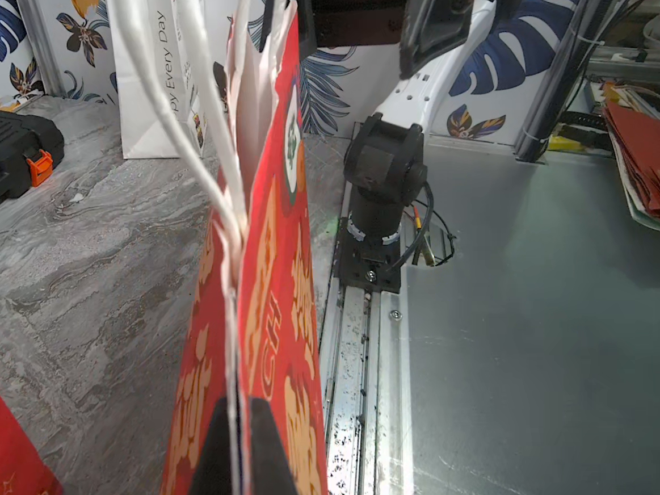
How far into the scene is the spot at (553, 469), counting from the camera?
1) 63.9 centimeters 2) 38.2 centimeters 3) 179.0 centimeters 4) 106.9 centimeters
2

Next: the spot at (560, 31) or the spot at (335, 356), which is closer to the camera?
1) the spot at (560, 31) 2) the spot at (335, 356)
2

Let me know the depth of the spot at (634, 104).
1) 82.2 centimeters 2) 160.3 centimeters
1

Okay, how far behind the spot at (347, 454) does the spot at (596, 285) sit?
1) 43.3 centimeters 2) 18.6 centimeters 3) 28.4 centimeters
2

